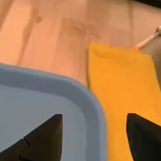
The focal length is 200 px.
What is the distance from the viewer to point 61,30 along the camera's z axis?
356 millimetres

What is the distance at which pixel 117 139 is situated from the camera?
256 mm

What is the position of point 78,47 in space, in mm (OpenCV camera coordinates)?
(-3, -57, 345)

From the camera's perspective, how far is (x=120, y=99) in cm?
29.6

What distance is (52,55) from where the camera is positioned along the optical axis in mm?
319

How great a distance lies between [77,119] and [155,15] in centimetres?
33.5

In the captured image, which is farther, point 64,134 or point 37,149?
point 64,134

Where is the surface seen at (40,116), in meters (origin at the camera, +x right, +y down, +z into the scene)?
(-0.052, 0.047, 0.257)

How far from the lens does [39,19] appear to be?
0.356 m

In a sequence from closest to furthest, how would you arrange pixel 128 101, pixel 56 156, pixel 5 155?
pixel 5 155 < pixel 56 156 < pixel 128 101

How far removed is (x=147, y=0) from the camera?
1.557ft

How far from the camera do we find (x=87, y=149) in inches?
9.73

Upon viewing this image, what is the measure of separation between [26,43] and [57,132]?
0.258m

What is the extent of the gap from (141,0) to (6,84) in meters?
0.374

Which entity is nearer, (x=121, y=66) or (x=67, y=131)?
(x=67, y=131)

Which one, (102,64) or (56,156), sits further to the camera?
(102,64)

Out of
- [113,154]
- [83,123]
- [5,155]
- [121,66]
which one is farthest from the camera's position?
[121,66]

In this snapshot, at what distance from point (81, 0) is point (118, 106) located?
0.824 feet

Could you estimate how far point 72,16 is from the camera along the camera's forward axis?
0.386 m

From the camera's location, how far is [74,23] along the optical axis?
37.5 cm

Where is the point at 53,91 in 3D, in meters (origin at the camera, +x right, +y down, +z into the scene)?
(-0.038, 0.016, 0.277)

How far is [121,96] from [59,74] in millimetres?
99

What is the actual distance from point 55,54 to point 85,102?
10.0 cm
